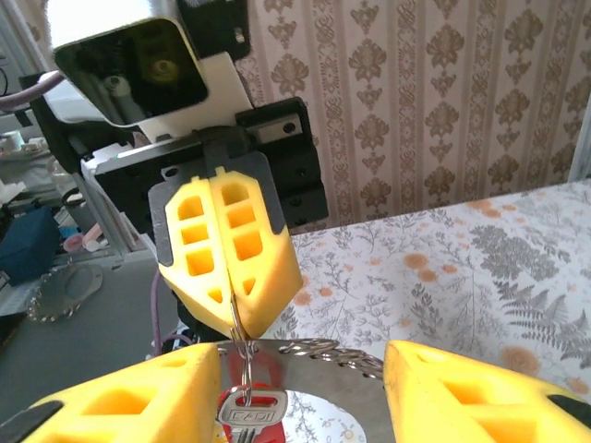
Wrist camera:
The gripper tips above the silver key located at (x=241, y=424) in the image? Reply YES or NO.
YES
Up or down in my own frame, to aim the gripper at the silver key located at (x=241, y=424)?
down
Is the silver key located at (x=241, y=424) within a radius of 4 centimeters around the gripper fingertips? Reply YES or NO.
NO
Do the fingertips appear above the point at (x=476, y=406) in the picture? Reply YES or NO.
YES
